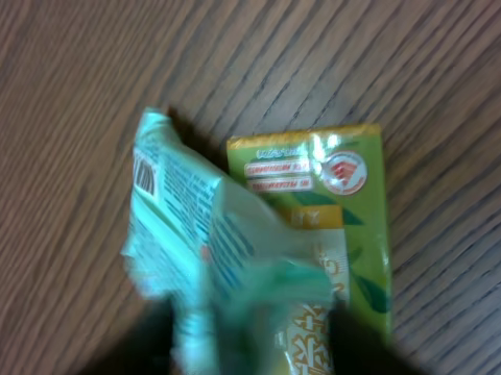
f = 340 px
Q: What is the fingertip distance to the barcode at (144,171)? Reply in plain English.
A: Looks like 3.2 inches.
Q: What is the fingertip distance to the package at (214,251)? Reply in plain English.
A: Looks like 0.7 inches.
